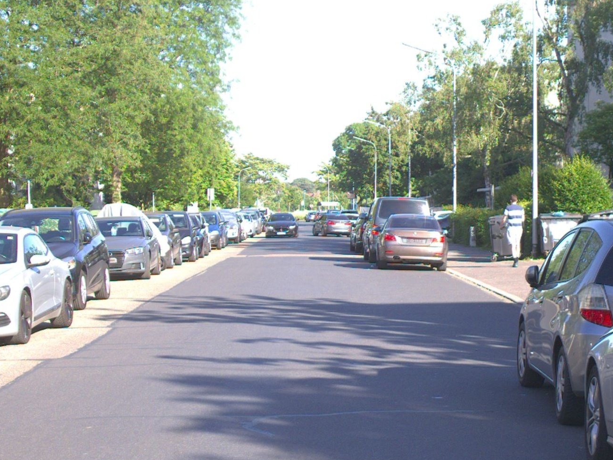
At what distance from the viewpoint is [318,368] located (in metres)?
15.9

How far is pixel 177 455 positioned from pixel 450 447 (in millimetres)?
1818

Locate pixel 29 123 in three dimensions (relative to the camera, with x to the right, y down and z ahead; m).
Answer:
(-10.41, -3.98, 60.78)

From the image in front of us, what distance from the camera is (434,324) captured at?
2210 cm

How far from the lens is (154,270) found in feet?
116

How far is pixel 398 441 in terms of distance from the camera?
1084 centimetres

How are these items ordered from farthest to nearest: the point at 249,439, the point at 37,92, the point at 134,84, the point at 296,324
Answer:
the point at 134,84 → the point at 37,92 → the point at 296,324 → the point at 249,439

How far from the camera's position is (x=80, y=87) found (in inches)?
2404

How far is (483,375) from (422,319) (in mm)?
7803

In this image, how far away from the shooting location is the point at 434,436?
11.3m

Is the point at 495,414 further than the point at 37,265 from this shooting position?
No

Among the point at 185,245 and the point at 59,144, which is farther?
the point at 59,144

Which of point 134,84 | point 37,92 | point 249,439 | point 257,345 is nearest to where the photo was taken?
point 249,439

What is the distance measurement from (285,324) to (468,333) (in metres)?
2.63

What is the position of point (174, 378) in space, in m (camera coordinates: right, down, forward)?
(-1.21, 1.35, 14.83)

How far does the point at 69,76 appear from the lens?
2454 inches

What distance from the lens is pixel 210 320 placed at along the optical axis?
22608 millimetres

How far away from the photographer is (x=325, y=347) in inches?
716

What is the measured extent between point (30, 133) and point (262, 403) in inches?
1906

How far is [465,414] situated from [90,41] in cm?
5808

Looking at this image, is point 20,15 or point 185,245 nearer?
point 185,245

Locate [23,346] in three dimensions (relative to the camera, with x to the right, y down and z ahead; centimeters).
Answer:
(-329, 134, 1876)

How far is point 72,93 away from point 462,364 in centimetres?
4507
